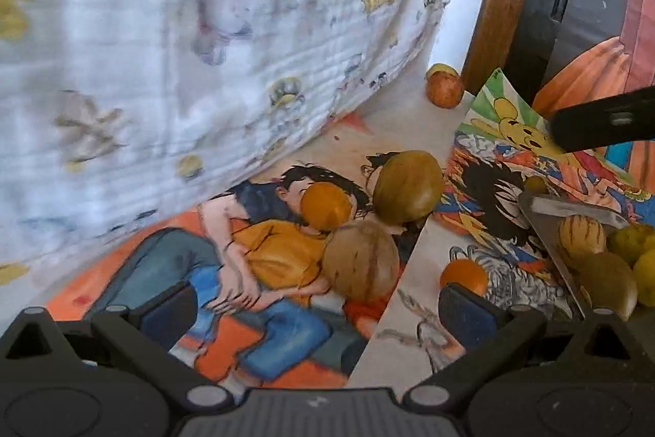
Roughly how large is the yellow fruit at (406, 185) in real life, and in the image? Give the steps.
Real span ≈ 5.5 cm
Opposite edges: (397, 154), (416, 219)
Span in pixels = √((416 - 397)² + (219 - 154)²) = 68 px
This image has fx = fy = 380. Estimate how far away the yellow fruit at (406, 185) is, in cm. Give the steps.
Depth = focal length · real span / span in pixels = 380 · 5.5 / 68 = 30.7 cm
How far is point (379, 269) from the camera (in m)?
0.21
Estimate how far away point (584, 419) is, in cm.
4.4
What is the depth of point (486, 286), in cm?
23.3
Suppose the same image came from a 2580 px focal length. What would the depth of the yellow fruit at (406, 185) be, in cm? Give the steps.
Depth = focal length · real span / span in pixels = 2580 · 5.5 / 68 = 208.7 cm
